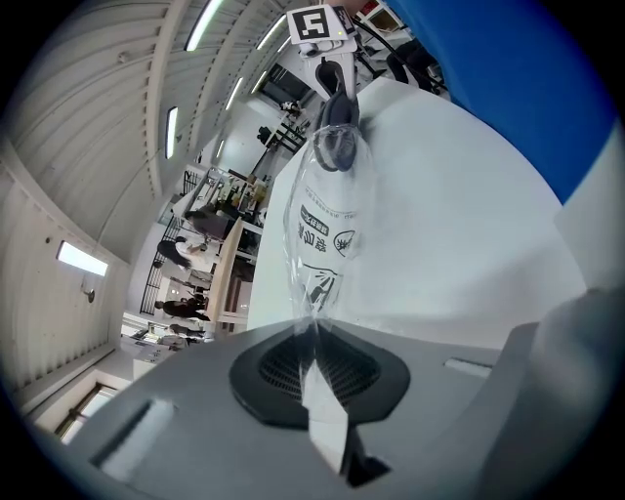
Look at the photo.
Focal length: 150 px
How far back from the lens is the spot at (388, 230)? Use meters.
roughly 0.172 meters
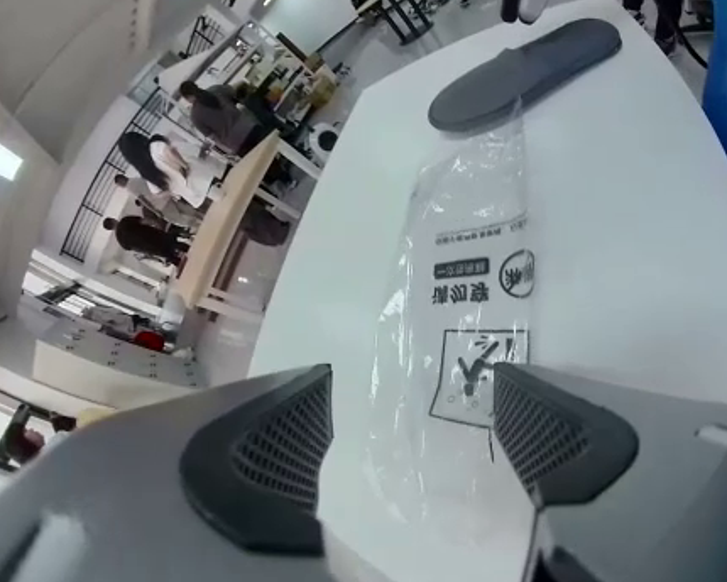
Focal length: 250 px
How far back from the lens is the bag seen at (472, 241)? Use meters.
roughly 0.226 meters
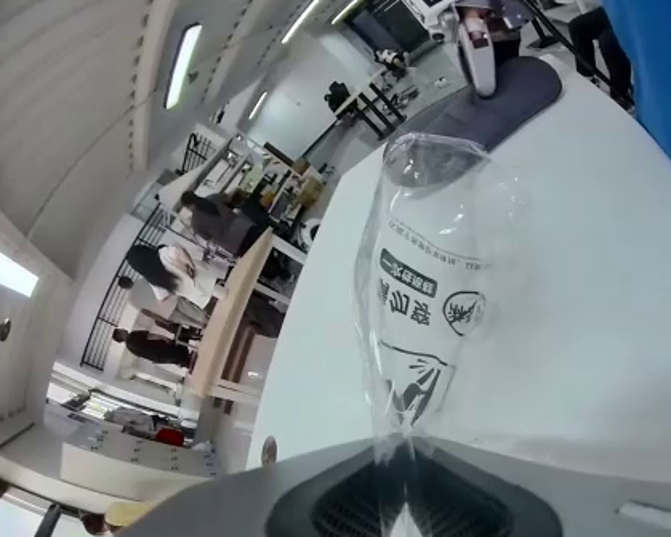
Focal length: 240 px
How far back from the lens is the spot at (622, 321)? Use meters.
roughly 0.083 meters
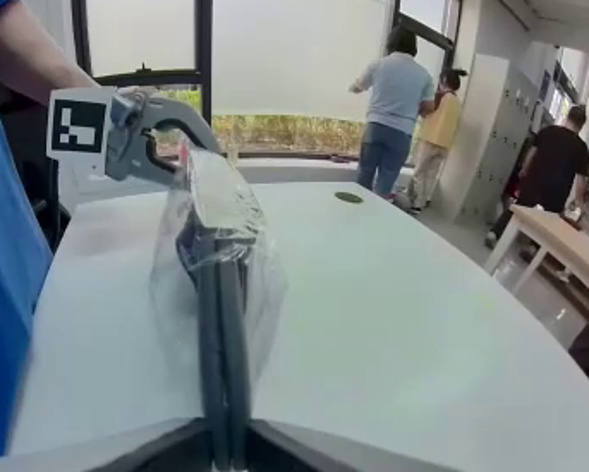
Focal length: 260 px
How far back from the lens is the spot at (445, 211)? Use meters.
roughly 3.081 meters
